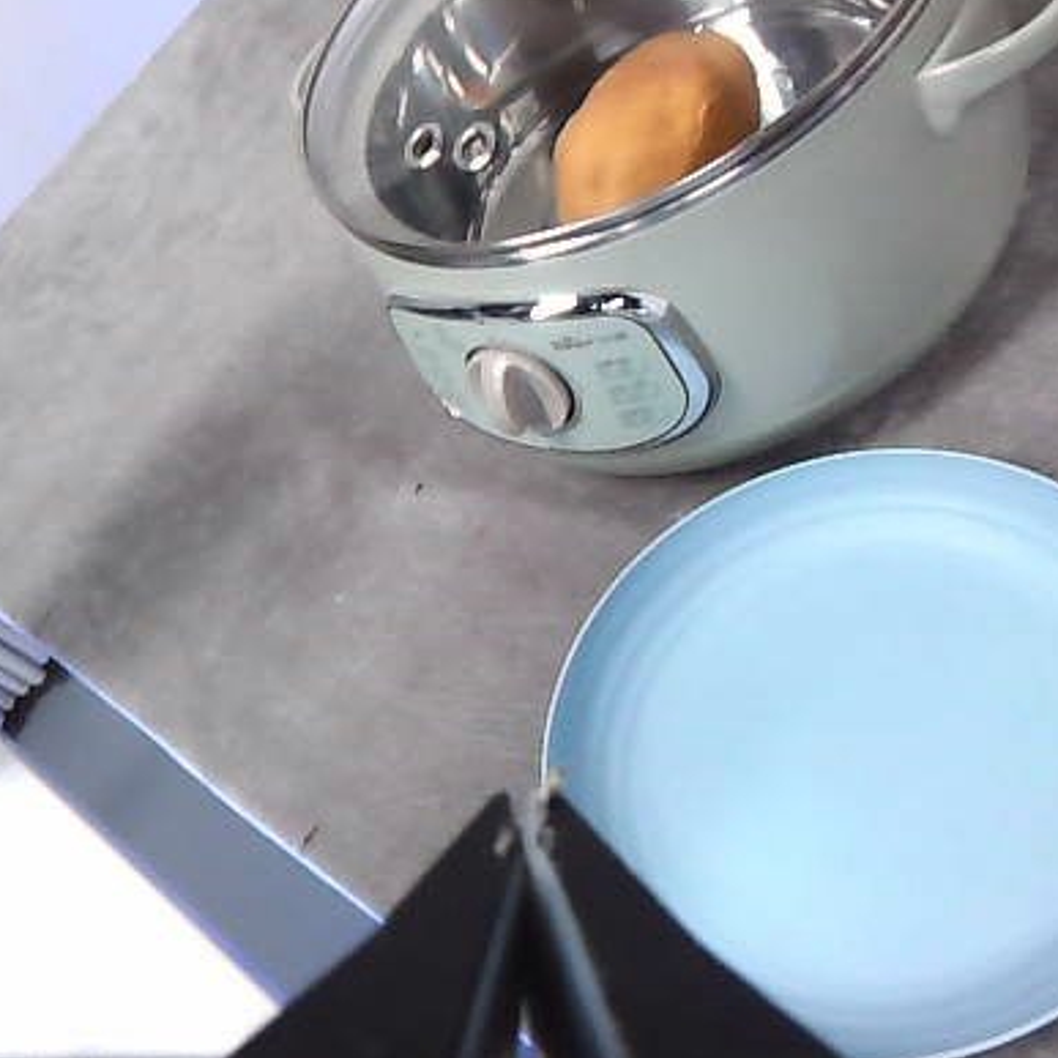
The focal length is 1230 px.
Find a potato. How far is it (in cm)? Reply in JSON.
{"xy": [679, 99], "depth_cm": 43.3}
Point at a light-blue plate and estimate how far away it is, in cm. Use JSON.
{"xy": [884, 714], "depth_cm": 39.0}
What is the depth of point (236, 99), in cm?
79.8
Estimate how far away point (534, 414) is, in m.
0.421
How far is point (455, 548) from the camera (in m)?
0.515
